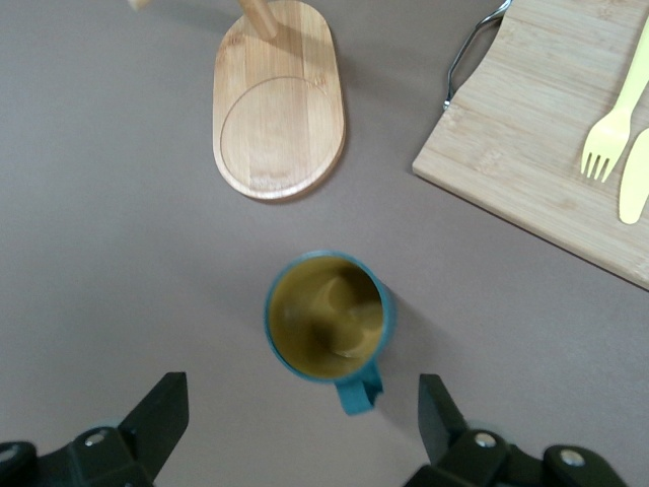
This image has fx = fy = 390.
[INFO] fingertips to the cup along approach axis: 180 mm
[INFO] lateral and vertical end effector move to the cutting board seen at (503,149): Right 153 mm / up 128 mm
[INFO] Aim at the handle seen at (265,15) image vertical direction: Up
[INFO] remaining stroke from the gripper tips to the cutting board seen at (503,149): 166 mm
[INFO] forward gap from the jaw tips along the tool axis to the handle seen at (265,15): 237 mm
